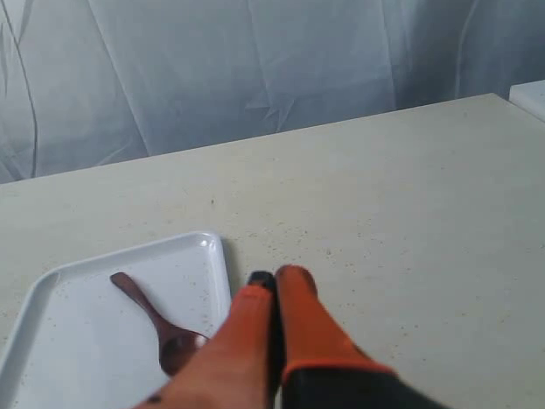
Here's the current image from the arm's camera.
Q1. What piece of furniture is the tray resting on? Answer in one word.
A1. Table

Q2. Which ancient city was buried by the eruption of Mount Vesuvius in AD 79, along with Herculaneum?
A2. Pompeii

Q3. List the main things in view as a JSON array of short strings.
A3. ["table", "white tray", "dark brown spoon", "orange and black gripper fingers", "grey sheet hanging behind the table"]

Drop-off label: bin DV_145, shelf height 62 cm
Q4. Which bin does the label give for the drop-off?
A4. Bin DV_145

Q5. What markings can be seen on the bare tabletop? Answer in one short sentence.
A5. The pale tabletop has small dark specks scattered over it.

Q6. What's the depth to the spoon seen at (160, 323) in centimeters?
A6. 37.0 centimeters

